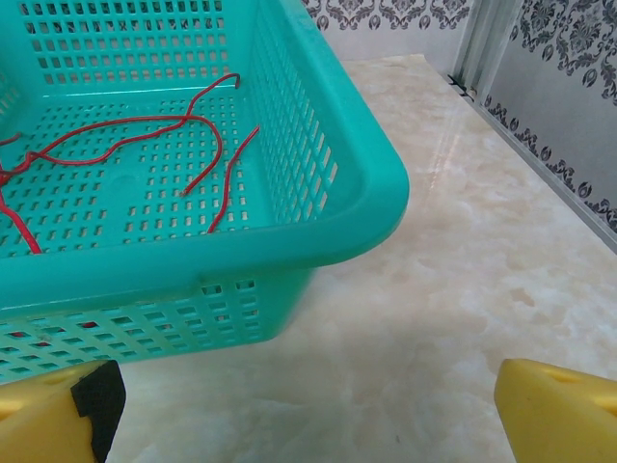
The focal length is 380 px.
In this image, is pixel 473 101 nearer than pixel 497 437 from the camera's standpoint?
No

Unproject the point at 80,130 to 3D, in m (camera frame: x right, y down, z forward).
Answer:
(-0.185, -0.085, 0.304)

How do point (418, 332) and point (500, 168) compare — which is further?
point (500, 168)

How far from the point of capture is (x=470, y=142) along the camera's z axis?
1.075 ft

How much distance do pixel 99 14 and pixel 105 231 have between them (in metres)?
0.209

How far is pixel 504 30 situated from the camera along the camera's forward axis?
1.372ft

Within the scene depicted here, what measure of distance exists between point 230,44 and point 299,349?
29.4 centimetres

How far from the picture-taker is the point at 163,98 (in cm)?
35.1

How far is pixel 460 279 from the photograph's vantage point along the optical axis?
220mm

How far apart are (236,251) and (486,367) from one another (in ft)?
0.494

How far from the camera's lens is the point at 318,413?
0.539 ft

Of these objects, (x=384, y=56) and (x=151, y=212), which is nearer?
(x=151, y=212)

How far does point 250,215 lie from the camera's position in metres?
0.245

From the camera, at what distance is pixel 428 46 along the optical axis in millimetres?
453

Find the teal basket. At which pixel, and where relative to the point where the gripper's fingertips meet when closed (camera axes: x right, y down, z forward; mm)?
[318,207], offset (3, -47, 65)

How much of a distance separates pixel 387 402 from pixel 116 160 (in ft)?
0.824

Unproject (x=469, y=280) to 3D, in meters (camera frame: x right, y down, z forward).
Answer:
(0.093, 0.026, 0.219)

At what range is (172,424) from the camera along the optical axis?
0.522 ft
